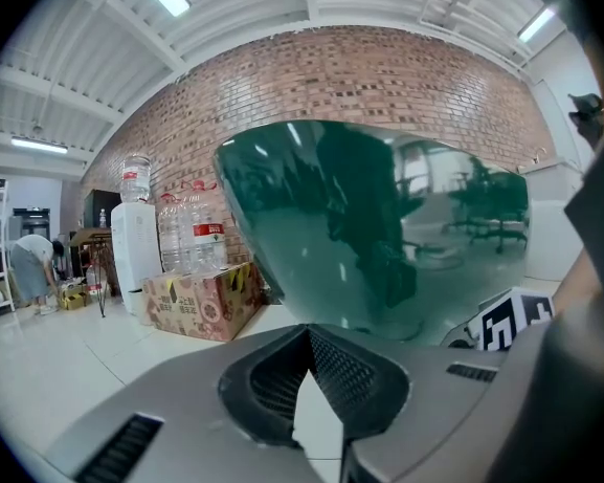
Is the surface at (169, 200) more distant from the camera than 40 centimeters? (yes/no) yes
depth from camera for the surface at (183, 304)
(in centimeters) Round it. 63 centimeters
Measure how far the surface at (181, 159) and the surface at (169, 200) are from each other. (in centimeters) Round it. 49 centimeters
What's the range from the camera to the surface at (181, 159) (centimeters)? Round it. 106 centimeters
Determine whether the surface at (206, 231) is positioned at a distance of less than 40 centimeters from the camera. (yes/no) no
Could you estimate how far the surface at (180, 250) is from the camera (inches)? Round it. 32 inches
